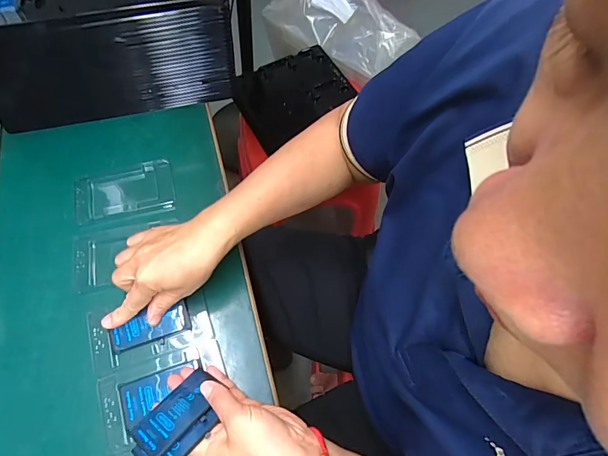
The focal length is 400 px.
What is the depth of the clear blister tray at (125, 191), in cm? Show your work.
Endpoints: (75, 202), (173, 184)
Real size ≈ 13.1 cm
Size in pixels = √((173 - 75)² + (202 - 184)²) = 100 px
Depth = focal length · real size / size in pixels = 400 · 13.1 / 100 = 52.4 cm
